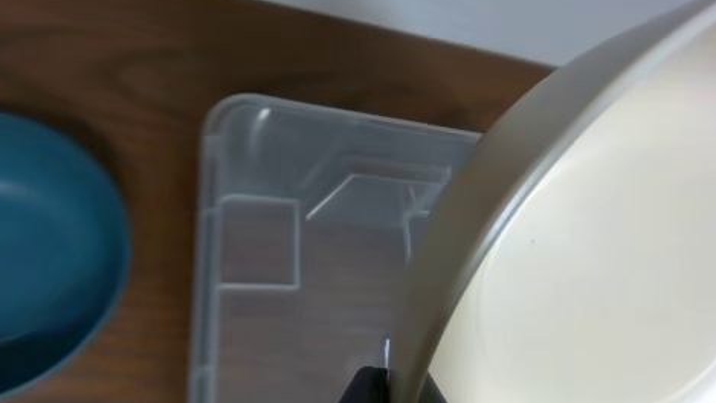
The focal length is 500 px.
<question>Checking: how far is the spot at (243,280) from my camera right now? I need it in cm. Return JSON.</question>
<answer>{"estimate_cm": 38.9}</answer>
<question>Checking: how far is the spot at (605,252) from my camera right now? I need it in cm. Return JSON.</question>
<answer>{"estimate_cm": 13.9}</answer>
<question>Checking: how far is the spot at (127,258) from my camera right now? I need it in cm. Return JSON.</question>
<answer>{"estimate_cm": 31.3}</answer>
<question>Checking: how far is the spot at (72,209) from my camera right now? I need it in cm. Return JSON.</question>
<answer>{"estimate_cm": 34.5}</answer>
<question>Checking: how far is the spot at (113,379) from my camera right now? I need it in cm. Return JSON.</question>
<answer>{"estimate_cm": 33.7}</answer>
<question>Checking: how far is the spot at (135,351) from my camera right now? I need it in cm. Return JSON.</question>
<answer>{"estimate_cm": 34.7}</answer>
